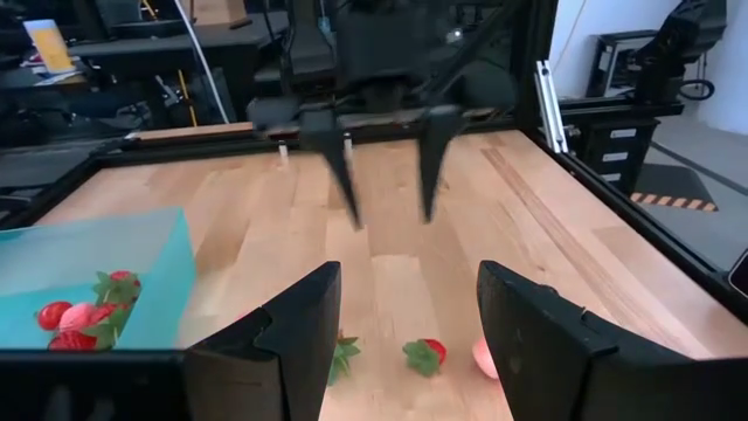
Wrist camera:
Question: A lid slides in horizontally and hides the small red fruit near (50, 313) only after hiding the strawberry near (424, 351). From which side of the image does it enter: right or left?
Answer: Right.

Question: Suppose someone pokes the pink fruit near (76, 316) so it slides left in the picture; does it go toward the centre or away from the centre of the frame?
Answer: Away from the centre.

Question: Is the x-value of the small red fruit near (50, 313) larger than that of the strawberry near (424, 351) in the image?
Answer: No.

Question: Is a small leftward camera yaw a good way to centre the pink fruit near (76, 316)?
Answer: Yes.

